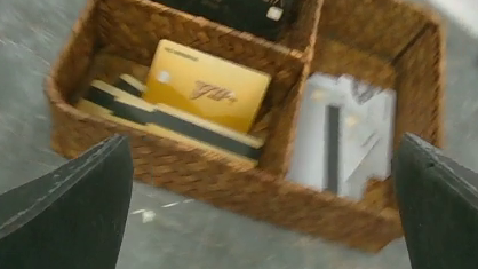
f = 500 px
Could you work out how the tan credit card at (x=197, y=82) must move to reach the basket at (x=361, y=34), in terms of the camera's left/right, up/down and forward/back?
1. 14 cm right, 4 cm up and 9 cm forward
2. 14 cm left, 4 cm up and 9 cm forward
3. 14 cm left, 4 cm down and 9 cm forward
4. 14 cm right, 4 cm down and 9 cm forward
-> 1. 14 cm right, 4 cm up and 9 cm forward
Is the gripper opening of 10 cm too narrow to fit around the tan credit card?
1. No
2. Yes
-> 1. No
